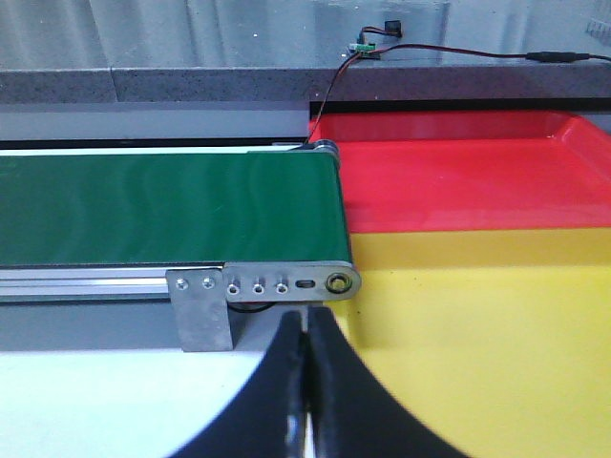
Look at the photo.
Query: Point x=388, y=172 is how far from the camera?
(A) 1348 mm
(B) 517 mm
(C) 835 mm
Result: (B) 517 mm
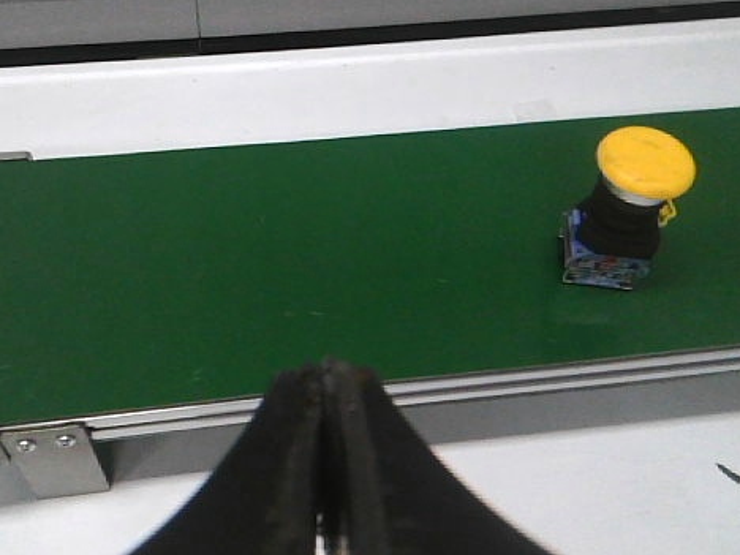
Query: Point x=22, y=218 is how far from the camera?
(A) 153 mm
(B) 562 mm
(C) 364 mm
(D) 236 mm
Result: (C) 364 mm
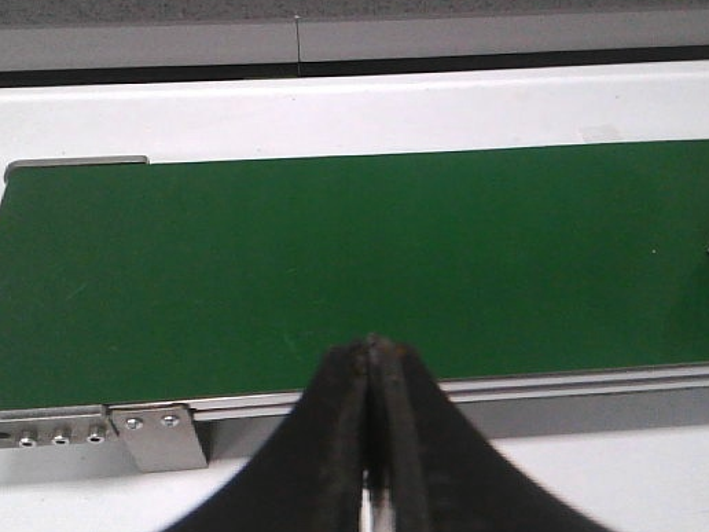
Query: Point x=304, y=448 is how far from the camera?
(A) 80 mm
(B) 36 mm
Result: (A) 80 mm
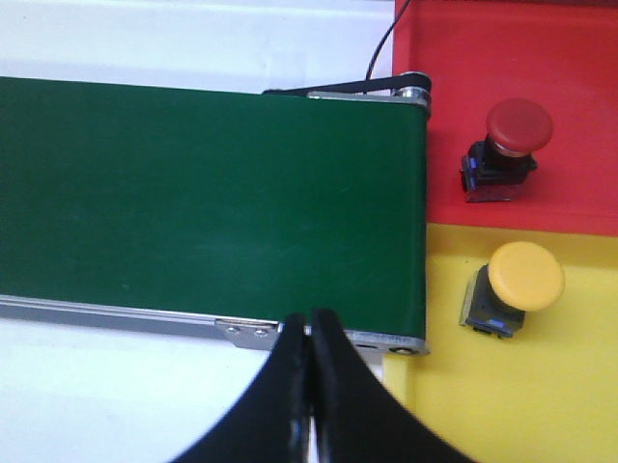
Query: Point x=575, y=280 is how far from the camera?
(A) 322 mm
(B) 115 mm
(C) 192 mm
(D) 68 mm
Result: (A) 322 mm
